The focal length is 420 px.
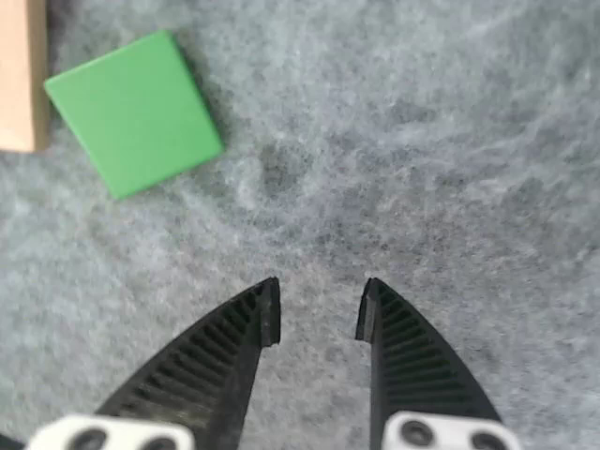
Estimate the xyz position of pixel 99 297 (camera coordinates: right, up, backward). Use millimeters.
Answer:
(-73, -25, -147)

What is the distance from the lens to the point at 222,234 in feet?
0.458

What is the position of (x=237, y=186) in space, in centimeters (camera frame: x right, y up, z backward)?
(-2.3, 1.2, -13.3)

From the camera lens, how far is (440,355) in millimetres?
96

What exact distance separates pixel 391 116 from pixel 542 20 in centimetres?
4.9

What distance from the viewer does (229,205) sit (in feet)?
0.445

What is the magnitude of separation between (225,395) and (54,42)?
10.5cm

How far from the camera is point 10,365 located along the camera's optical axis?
156mm

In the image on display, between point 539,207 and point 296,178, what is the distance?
0.264 ft

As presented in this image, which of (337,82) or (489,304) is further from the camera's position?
(489,304)

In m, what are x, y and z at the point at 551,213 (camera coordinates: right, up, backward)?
(0.080, 0.004, -0.141)

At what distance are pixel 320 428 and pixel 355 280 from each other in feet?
0.228

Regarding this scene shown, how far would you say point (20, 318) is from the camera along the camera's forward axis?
149 millimetres

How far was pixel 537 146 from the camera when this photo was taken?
13.2cm

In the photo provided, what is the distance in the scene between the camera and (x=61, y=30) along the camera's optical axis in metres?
0.116

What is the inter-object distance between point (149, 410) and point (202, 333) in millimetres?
24

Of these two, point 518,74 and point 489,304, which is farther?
point 489,304

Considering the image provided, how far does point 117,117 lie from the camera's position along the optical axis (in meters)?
0.116

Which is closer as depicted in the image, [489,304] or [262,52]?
[262,52]

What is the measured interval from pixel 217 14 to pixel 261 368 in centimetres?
12.1

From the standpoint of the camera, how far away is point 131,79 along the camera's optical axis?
0.113m
